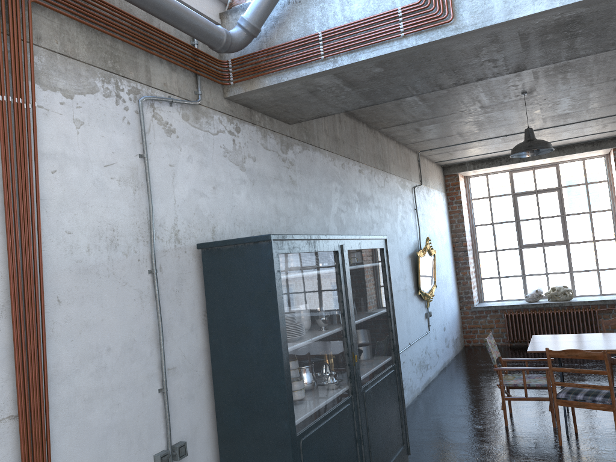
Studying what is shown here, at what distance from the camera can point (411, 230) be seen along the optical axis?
861cm

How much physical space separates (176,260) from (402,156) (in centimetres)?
593

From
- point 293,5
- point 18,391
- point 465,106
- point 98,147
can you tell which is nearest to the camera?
point 18,391

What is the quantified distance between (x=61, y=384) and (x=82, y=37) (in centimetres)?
183

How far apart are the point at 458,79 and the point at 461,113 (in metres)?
3.15

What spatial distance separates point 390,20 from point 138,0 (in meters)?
1.60

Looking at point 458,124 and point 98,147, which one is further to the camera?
point 458,124

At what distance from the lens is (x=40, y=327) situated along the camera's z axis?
2.49 m

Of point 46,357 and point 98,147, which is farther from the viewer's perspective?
point 98,147

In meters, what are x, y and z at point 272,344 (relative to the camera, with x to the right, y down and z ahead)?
(-0.22, 0.70, 3.30)

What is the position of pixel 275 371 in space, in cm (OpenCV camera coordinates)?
(-20, 87, 329)

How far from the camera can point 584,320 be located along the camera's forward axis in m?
10.2

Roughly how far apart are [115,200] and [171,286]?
66 centimetres

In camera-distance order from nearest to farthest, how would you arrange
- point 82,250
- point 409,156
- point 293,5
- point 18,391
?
point 18,391
point 82,250
point 293,5
point 409,156

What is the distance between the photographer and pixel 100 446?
8.88 ft

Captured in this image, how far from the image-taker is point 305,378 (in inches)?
141

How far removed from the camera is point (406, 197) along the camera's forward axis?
8589mm

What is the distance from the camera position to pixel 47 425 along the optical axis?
2.41 meters

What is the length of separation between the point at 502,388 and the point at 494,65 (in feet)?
12.7

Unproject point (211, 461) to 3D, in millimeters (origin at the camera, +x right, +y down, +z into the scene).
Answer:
(-629, 1503, 3475)

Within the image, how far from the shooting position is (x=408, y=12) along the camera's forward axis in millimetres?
3457

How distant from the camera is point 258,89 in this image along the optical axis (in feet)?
13.1

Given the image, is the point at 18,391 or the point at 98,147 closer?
the point at 18,391
